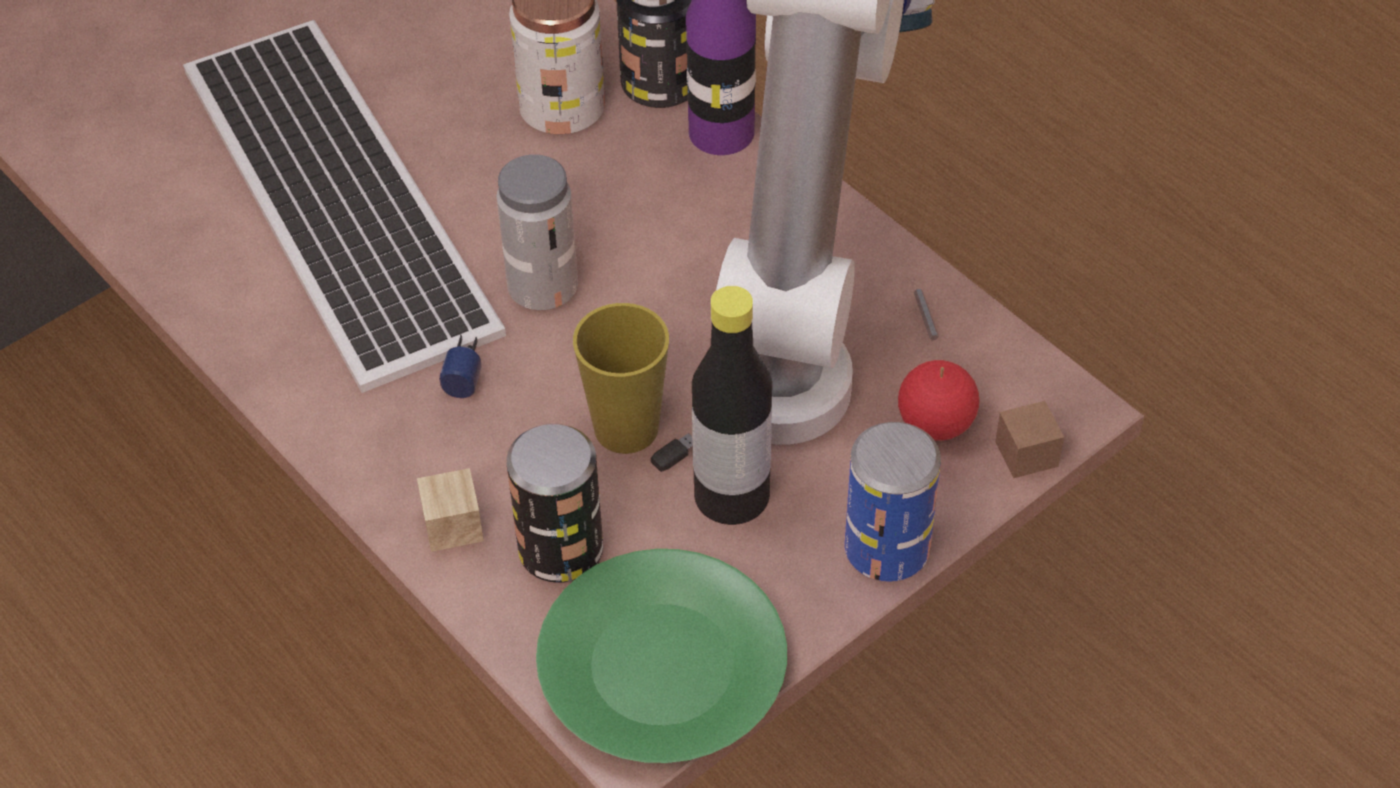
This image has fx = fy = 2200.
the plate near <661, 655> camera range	1.64 metres
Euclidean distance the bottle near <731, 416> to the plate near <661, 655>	0.19 metres
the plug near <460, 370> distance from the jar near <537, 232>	0.13 metres
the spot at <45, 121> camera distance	2.01 metres
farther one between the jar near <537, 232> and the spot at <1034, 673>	the spot at <1034, 673>
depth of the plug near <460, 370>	1.77 metres
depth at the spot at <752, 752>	2.43 metres
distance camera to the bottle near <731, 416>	1.61 metres
